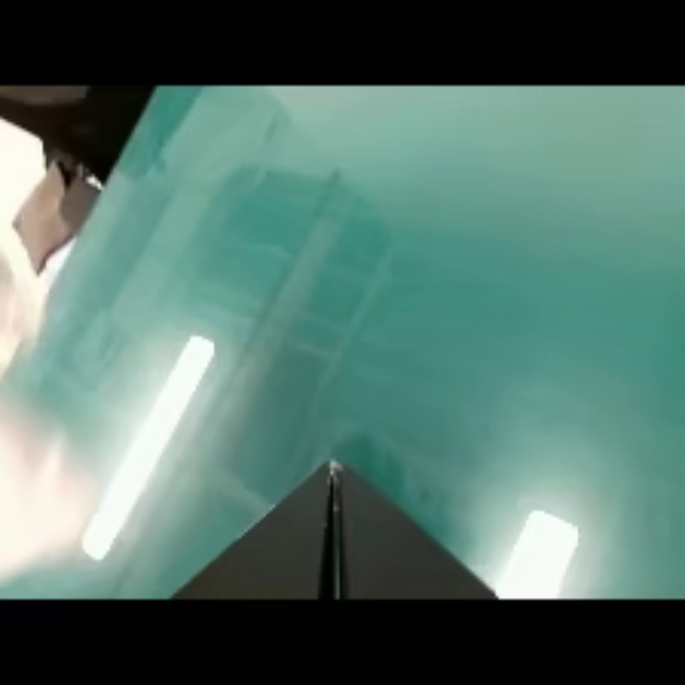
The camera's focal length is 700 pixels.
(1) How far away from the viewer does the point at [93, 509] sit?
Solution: 70.2 cm
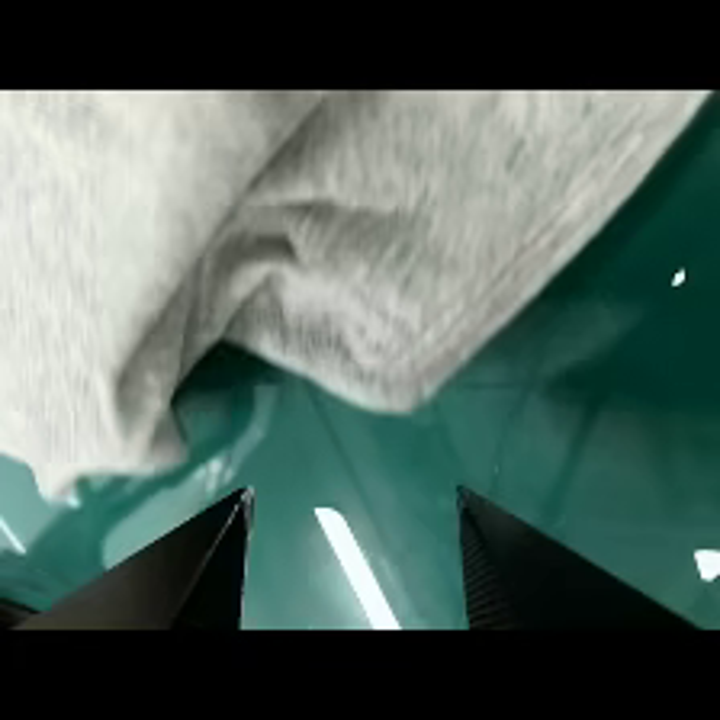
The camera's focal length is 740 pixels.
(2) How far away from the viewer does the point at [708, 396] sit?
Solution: 16.3 cm
